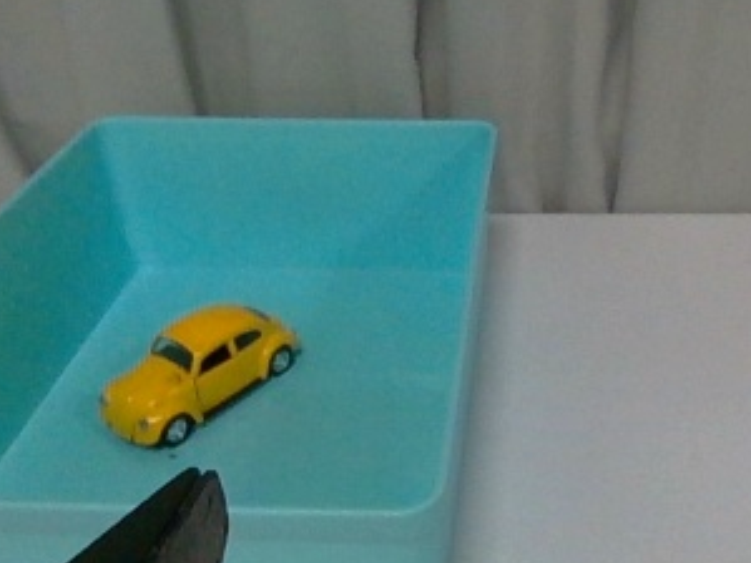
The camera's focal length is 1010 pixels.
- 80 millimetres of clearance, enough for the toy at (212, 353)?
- yes
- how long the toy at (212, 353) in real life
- 90 millimetres
